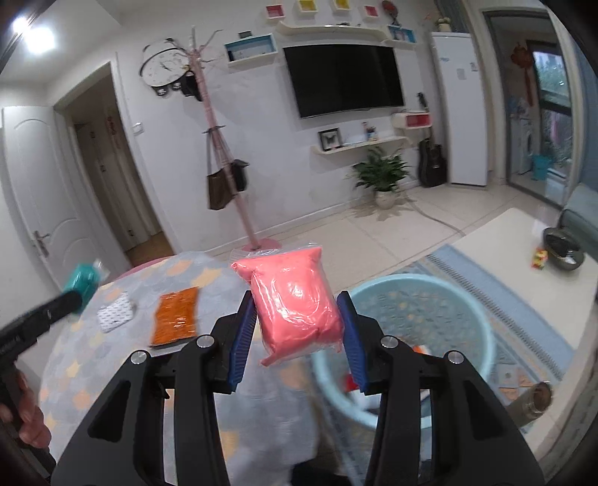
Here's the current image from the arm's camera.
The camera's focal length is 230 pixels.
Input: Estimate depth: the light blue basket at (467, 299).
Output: Roughly 1.0 ft from the viewpoint.
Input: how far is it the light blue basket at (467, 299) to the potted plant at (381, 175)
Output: Somewhere around 5.5 ft.
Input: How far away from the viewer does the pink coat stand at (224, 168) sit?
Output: It's roughly 4.7 ft from the lens.
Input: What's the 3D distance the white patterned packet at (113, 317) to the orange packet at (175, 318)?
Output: Around 0.6 ft, point to point.
